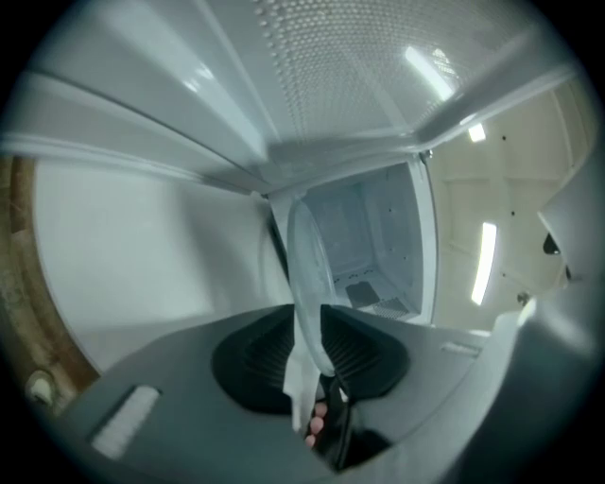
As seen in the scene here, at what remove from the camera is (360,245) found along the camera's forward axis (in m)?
0.41

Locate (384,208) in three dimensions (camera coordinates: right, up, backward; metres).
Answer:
(0.192, 0.063, -0.306)

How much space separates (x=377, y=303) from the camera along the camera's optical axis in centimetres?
28.1

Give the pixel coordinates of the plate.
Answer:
(307, 254)

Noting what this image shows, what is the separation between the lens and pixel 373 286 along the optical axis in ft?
1.11

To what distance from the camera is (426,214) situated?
0.17 meters

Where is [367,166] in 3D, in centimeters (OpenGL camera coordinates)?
(8.2, 8.7, -16.3)

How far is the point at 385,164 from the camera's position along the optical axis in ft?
0.53

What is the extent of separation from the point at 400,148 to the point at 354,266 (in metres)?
0.36

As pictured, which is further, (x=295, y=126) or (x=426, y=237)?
(x=426, y=237)

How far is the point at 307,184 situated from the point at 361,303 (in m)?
0.29

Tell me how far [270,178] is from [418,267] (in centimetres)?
27.0

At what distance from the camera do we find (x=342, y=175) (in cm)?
17.3

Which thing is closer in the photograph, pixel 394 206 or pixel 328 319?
pixel 328 319

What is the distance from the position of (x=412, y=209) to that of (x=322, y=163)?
16.6 centimetres

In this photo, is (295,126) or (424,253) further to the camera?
(424,253)

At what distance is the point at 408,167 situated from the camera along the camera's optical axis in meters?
0.16

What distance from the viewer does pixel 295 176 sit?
150mm
